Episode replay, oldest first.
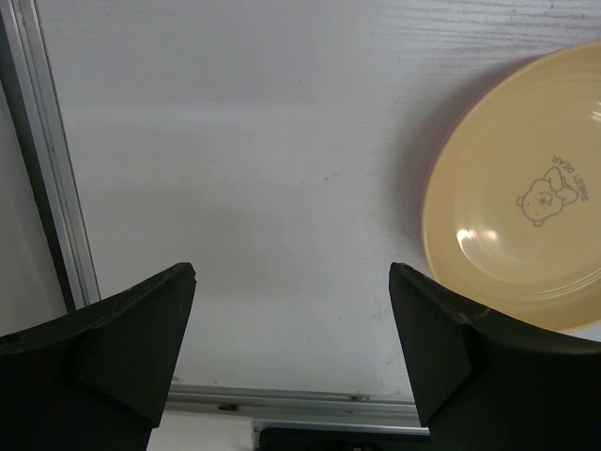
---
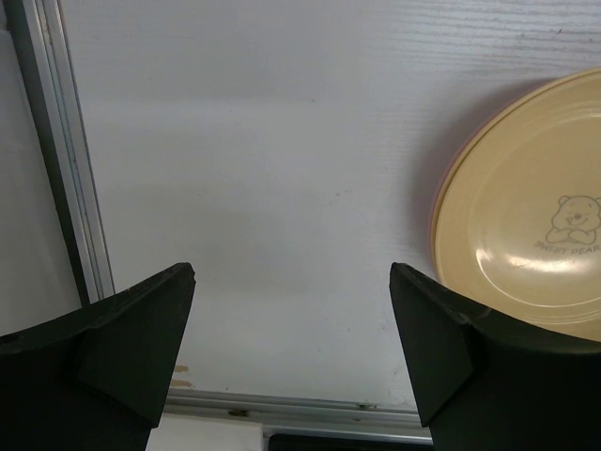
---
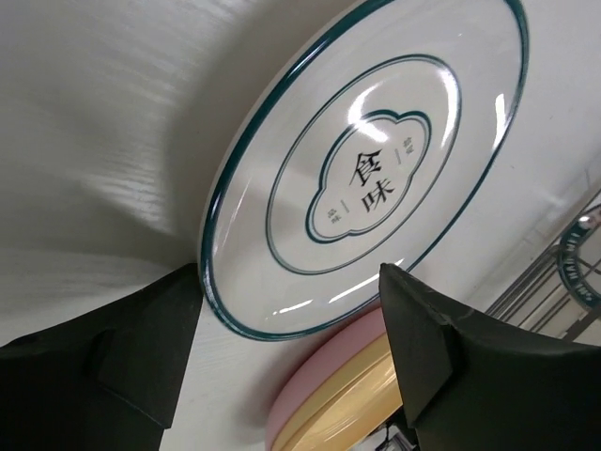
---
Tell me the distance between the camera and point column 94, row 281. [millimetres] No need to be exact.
122 mm

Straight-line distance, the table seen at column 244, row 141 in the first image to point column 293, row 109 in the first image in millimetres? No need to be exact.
43 mm

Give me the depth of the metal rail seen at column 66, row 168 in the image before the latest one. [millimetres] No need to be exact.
331 mm

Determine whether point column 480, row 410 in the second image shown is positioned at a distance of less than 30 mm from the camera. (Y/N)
N

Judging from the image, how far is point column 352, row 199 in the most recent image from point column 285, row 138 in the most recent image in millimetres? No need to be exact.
60 mm

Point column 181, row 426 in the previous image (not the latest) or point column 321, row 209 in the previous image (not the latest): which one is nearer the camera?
point column 321, row 209 in the previous image (not the latest)

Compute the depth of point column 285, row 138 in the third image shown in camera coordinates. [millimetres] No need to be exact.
128 mm

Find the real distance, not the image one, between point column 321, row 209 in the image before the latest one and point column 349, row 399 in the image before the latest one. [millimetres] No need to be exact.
195 mm

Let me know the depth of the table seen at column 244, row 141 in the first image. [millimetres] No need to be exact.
270 mm

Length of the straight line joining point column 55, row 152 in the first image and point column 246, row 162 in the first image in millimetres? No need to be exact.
168 mm

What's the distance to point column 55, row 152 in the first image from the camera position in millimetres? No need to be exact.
304 mm

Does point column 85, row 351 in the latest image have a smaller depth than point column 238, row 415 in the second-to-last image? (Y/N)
Y

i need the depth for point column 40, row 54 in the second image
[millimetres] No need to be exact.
288 mm

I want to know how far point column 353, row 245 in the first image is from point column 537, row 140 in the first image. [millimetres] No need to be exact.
145 mm

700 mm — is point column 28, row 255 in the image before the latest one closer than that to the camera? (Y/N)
Y

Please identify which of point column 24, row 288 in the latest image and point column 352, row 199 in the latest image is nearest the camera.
point column 24, row 288 in the latest image

